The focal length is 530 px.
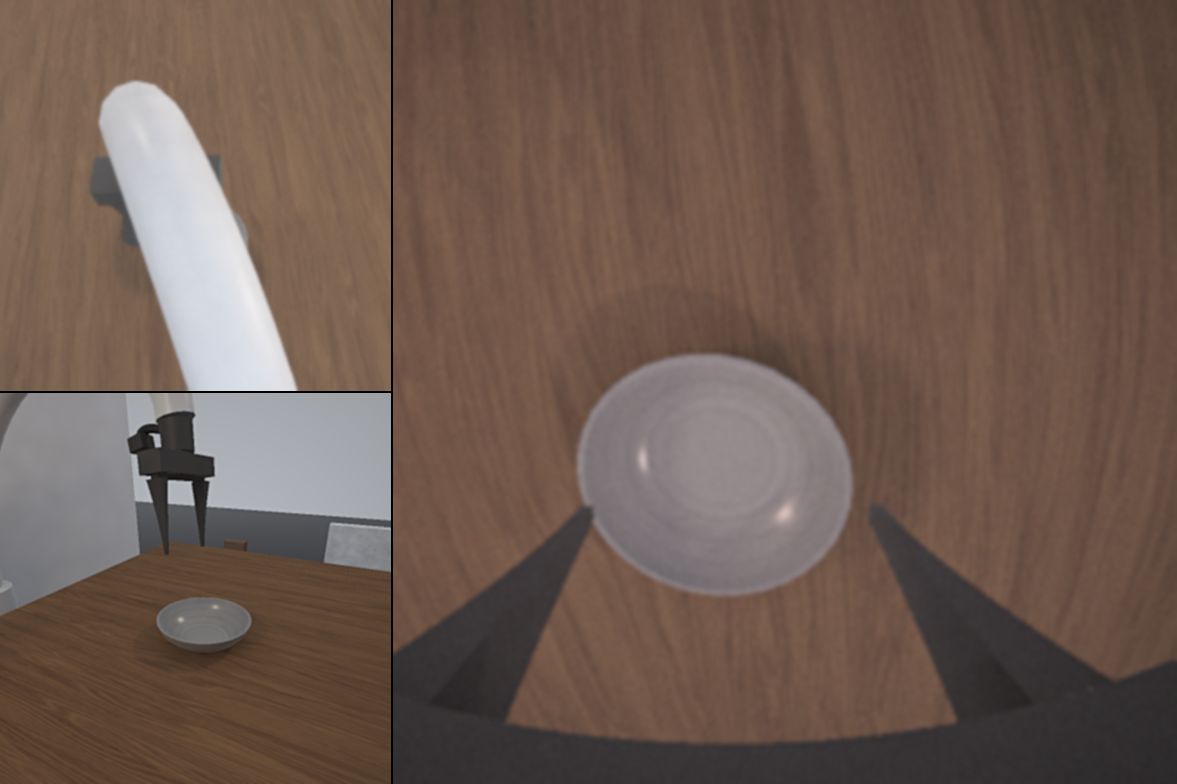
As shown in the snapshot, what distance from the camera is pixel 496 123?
9.36 inches

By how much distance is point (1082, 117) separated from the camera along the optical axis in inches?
9.17

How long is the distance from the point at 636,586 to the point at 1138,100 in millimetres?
449

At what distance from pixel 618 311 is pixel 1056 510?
0.988 ft

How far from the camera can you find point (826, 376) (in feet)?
0.939

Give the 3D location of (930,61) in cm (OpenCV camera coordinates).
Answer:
(8.0, -16.7, 22.7)

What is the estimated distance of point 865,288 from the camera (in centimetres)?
26.9

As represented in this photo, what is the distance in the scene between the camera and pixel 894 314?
0.274 meters

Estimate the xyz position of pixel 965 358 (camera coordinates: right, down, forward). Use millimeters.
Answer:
(100, -17, 282)

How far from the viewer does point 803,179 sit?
25.1 centimetres

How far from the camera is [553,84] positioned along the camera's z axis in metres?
0.231

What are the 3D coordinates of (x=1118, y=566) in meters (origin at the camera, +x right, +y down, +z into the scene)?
(0.256, 0.133, 0.333)

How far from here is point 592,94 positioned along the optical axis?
0.234m

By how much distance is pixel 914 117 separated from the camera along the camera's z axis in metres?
0.238

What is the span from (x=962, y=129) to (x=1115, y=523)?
28.1cm
